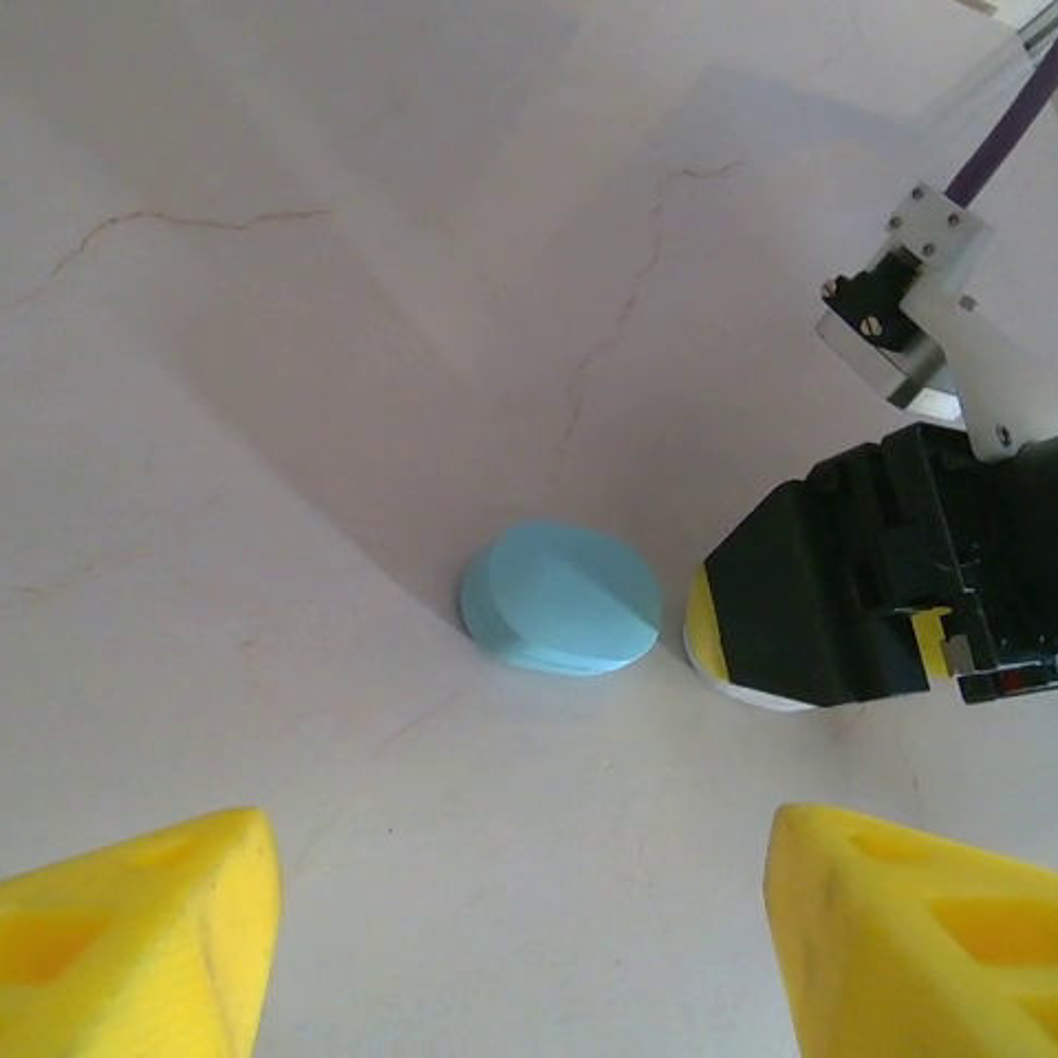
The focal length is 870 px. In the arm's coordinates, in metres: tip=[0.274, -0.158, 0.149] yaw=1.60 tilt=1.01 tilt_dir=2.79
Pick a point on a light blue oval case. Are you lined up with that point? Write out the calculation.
Light blue oval case: at (563, 600)
Going straight down, the gripper lands at: (232, 903)
Gap right in the picture: about 0.074 m
Gap up in the picture: about 0.078 m
Picture right, in the arm's axes = (cos(yaw), sin(yaw)) = (cos(1.60), sin(1.60)) = (-0.029, 1.000)
Picture up, in the arm's axes = (-sin(yaw), cos(yaw)) = (-1.000, -0.029)
Move = gap right * picture right + gap up * picture up = 0.074 * (-0.029, 1.000) + 0.078 * (-1.000, -0.029) = (-0.080, 0.072) m
Goal = tip + move = (0.274, -0.158) + (-0.080, 0.072) = (0.194, -0.086) m
Length of the move = sqrt((-0.080)^2 + 0.072^2) = 0.108 m
Lined up (within 0.02 m)? 0.108 >= 0.02, so no
